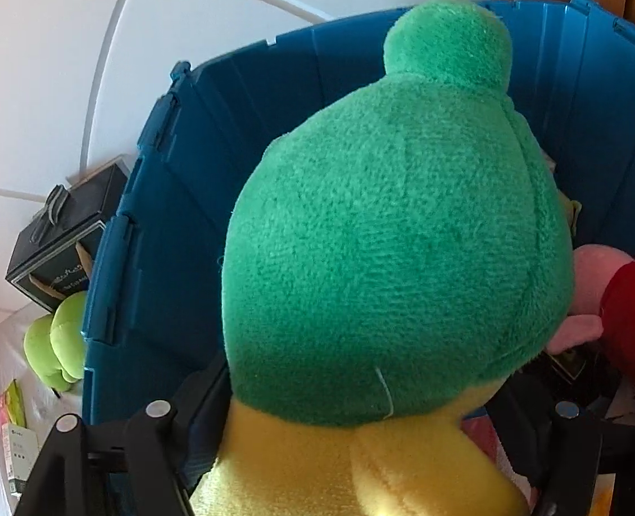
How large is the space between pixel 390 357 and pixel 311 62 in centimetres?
26.5

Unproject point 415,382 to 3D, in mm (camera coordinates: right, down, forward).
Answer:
(21, 27, 70)

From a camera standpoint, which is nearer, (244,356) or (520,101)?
(244,356)

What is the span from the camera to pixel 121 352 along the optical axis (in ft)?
0.418

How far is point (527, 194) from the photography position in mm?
64

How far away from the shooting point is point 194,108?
22.9 cm

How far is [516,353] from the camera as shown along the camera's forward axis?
68 millimetres

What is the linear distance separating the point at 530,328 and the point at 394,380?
0.108 feet

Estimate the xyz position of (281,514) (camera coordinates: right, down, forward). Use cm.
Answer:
(-1.0, 5.9, 6.3)

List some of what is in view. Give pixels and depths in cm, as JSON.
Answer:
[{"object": "duck plush", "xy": [394, 261], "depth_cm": 6.6}]

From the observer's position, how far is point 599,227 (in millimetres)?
267

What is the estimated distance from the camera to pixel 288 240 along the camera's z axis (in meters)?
0.073

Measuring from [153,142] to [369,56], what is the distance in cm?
18.9

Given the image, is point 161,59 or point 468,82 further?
point 161,59

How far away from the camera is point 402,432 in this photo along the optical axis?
6.9 cm

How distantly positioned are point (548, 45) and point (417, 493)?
380mm

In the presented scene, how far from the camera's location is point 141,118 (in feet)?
1.501

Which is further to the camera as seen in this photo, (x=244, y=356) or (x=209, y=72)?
(x=209, y=72)
